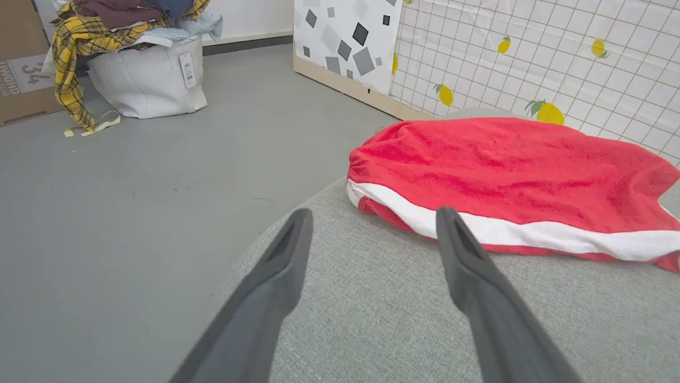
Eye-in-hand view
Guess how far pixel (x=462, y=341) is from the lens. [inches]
7.1 in.
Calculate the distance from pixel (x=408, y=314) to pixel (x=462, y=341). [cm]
3.5 cm.
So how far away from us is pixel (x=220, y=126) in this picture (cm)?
106.4 cm.
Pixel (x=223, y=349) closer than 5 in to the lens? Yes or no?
Yes.
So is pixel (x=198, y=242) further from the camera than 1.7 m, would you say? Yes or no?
No.
